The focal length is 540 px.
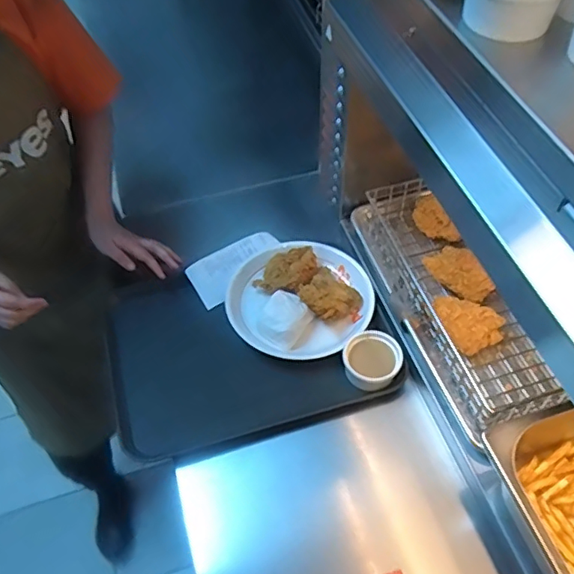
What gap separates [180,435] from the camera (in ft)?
2.39

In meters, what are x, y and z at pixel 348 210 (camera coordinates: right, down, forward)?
(0.103, -0.125, 0.912)

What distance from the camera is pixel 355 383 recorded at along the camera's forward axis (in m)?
0.75

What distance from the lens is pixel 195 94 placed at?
5.819ft

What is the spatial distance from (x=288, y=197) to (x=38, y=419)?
73.0 cm

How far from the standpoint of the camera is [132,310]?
84.9 cm

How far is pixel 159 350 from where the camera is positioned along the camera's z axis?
0.82 m

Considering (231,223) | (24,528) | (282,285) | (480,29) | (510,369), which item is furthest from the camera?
(24,528)

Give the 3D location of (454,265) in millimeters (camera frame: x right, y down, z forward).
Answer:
(245, -30, 790)

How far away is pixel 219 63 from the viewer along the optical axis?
1.73 m

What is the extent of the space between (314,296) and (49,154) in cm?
43.1

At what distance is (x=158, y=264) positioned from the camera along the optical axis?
33.61 inches

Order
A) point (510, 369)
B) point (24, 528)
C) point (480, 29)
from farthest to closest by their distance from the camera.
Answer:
point (24, 528), point (510, 369), point (480, 29)

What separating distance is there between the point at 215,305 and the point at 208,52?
1.20 m

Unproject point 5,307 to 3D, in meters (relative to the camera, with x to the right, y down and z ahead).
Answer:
(-0.373, 0.029, 0.743)

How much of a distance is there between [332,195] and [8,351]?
68.3 cm

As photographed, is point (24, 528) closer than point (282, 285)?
No

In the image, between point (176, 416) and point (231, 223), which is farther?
point (231, 223)

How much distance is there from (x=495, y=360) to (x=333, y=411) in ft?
0.77

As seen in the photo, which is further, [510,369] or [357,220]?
[357,220]

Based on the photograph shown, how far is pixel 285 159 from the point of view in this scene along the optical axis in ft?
4.94

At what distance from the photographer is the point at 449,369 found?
72.3cm

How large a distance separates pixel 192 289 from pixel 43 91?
12.83 inches
